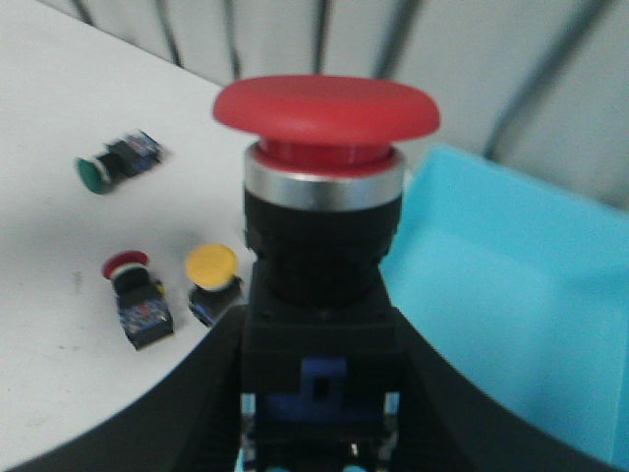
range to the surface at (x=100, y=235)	47 cm
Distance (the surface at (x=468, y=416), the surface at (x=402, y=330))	3 cm
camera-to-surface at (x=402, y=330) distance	10 cm
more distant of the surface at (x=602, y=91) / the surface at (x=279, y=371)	The surface at (x=602, y=91)
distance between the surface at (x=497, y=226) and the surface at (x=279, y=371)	42 cm
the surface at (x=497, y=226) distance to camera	47 cm
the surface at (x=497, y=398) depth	40 cm
